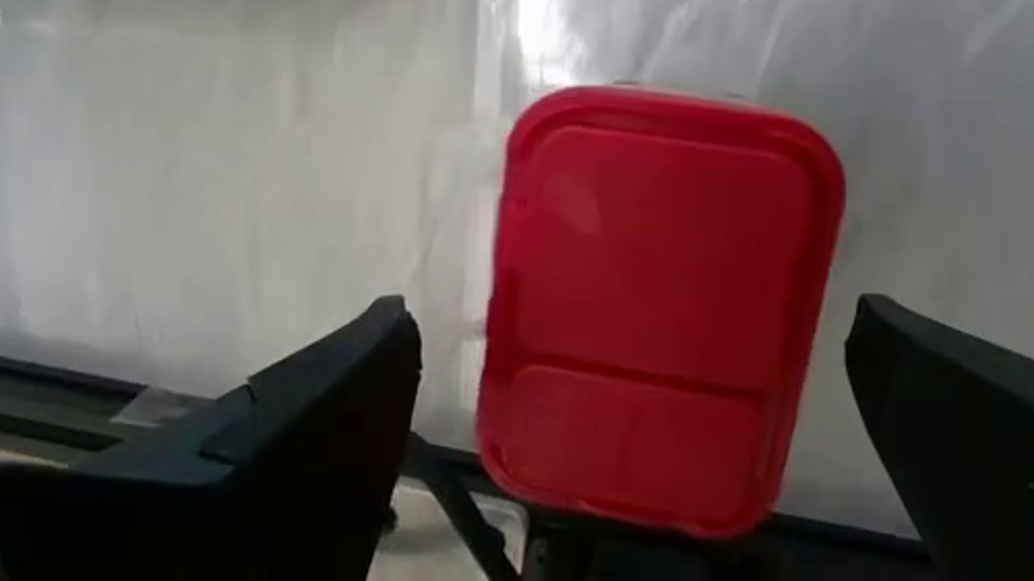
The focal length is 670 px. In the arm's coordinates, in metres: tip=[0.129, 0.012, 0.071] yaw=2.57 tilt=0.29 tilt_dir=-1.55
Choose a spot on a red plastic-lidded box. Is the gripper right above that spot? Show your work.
Red plastic-lidded box: at (673, 199)
Where the gripper would land: (632, 332)
Error right in the picture ~ 0.006 m
Error up in the picture ~ 0.023 m
Picture right, in the arm's axes = (cos(yaw), sin(yaw)) = (cos(2.57), sin(2.57)) = (-0.841, 0.541)
Picture up, in the arm's axes = (-sin(yaw), cos(yaw)) = (-0.541, -0.841)
Move = error right * picture right + error up * picture up = 0.006 * (-0.841, 0.541) + 0.023 * (-0.541, -0.841) = (-0.017, -0.016) m
Target = tip + move = (0.129, 0.012) + (-0.017, -0.016) = (0.112, -0.004) m
Length of the move = sqrt((-0.017)**2 + (-0.016)**2) = 0.023 m
Lined up (within 0.02 m)? 0.023 >= 0.02, so no
